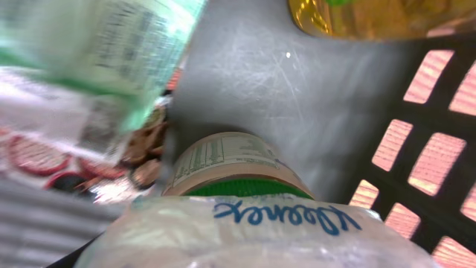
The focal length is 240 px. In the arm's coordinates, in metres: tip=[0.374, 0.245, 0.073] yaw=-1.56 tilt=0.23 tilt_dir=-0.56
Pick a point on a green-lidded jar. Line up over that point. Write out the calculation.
Green-lidded jar: at (222, 161)
Going straight down, the gripper lands at: (226, 170)
Offset right in the image: about -0.006 m
Offset up in the image: about 0.024 m
Image right, in the arm's axes = (cos(yaw), sin(yaw)) = (cos(-1.56), sin(-1.56)) = (0.011, -1.000)
Image up, in the arm's axes = (-sin(yaw), cos(yaw)) = (1.000, 0.011)
Move = offset right * image right + offset up * image up = -0.006 * (0.011, -1.000) + 0.024 * (1.000, 0.011) = (0.024, 0.006) m
New position = tip + move = (0.374, 0.245) + (0.024, 0.006) = (0.398, 0.251) m
Length of the move = sqrt(0.024^2 + 0.006^2) = 0.025 m
Already lined up (within 0.02 m)? 0.025 >= 0.02, so no
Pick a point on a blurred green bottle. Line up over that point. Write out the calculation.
Blurred green bottle: at (111, 51)
Going straight down, the gripper lands at: (226, 170)
Offset right in the image: about -0.037 m
Offset up in the image: about 0.061 m
Image right, in the arm's axes = (cos(yaw), sin(yaw)) = (cos(-1.56), sin(-1.56)) = (0.011, -1.000)
Image up, in the arm's axes = (-sin(yaw), cos(yaw)) = (1.000, 0.011)
Move = offset right * image right + offset up * image up = -0.037 * (0.011, -1.000) + 0.061 * (1.000, 0.011) = (0.061, 0.038) m
New position = tip + move = (0.374, 0.245) + (0.061, 0.038) = (0.435, 0.283) m
Length of the move = sqrt(0.061^2 + 0.038^2) = 0.072 m
Already lined up (within 0.02 m)? 0.072 >= 0.02, so no
